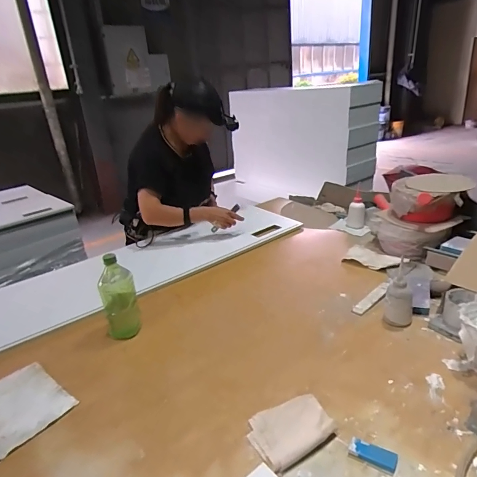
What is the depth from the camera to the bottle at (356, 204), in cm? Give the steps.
Opposite edges: (358, 183), (356, 229)
Real size across the line of sight: about 17.9 cm
Size in pixels = sqrt((358 - 356)^2 + (229 - 183)^2) = 46 px
Focal length: about 360 px
Depth = focal length * real size / size in pixels = 360 * 17.9 / 46 = 140.1 cm
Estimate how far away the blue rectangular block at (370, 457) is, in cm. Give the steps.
Opposite edges: (350, 443), (396, 466)
Real size across the line of sight: about 8.2 cm
Size in pixels = sqrt((396 - 350)^2 + (466 - 443)^2) = 51 px
Depth = focal length * real size / size in pixels = 360 * 8.2 / 51 = 57.9 cm
